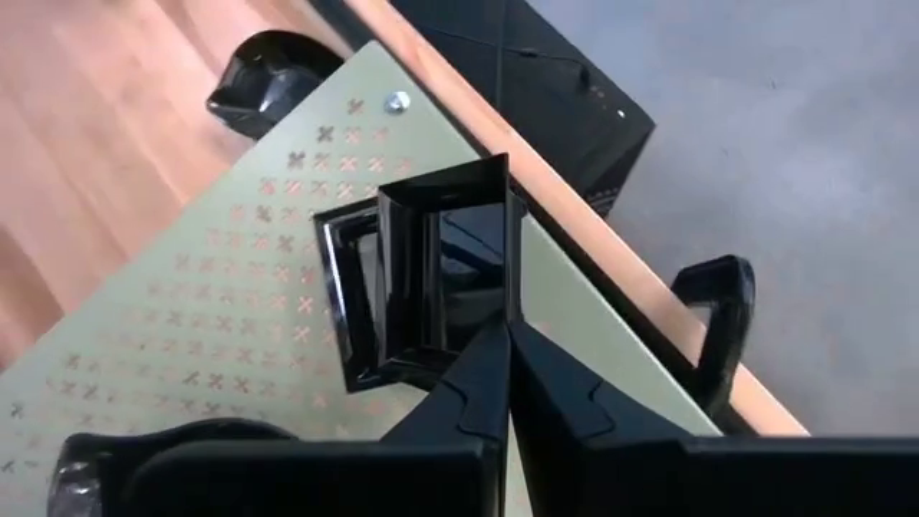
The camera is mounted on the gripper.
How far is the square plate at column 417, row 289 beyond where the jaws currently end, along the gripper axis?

4.3 centimeters.

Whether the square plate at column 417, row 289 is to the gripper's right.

No.

